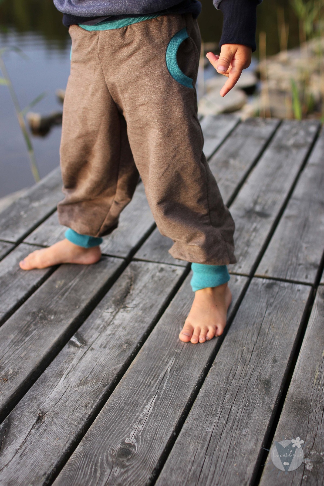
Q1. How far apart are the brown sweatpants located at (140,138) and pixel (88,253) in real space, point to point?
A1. I'd say 32 centimetres.

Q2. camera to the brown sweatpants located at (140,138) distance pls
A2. The depth is 118 centimetres.

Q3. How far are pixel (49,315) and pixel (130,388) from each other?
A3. roughly 24 centimetres

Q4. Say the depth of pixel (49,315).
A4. I'd say 129 centimetres.

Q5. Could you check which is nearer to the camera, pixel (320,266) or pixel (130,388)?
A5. Pixel (130,388), I think.

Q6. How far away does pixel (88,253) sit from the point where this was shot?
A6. About 141 centimetres from the camera.

